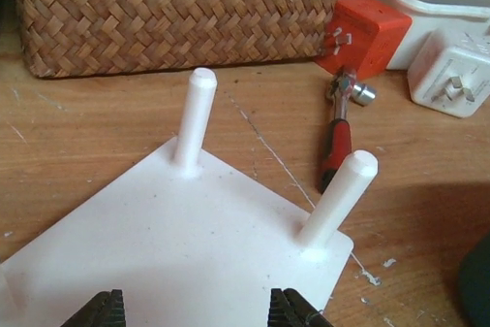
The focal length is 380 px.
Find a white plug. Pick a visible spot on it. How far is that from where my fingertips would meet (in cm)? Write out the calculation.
Where the fingertips would meet: pixel (196, 307), depth ≈ 9.5 cm
White plug: pixel (452, 72), depth ≈ 32.4 cm
Forward = object depth − fingertip depth = 32.4 − 9.5 = 22.9 cm
Right of the fingertips ≈ 22.5 cm
Down from the fingertips ≈ -12.2 cm
Distance = √(forward² + right² + down²) = √(22.9² + 22.5² + (-12.2)²) = 34.3 cm
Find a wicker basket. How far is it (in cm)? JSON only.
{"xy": [97, 15], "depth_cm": 25.2}
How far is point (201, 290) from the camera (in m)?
0.163
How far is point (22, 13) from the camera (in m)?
0.244
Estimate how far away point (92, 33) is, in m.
0.259
